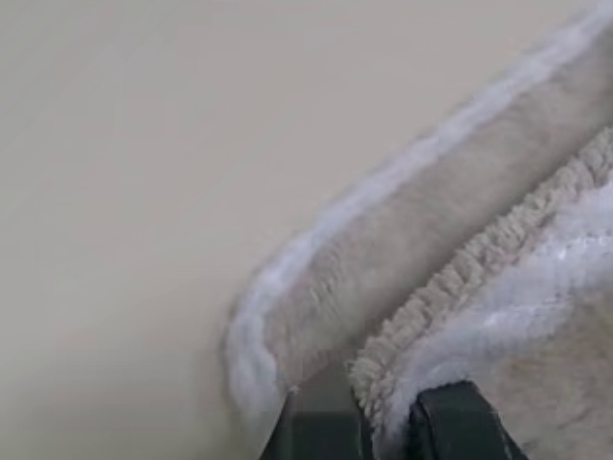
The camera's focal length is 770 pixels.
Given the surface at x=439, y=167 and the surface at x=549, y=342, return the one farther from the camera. surface at x=439, y=167
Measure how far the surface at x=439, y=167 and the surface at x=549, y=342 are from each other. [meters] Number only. 0.037
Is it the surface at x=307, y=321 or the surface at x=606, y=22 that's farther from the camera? surface at x=606, y=22
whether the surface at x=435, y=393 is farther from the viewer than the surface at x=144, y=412 No.
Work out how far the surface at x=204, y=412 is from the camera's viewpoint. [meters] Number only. 0.121
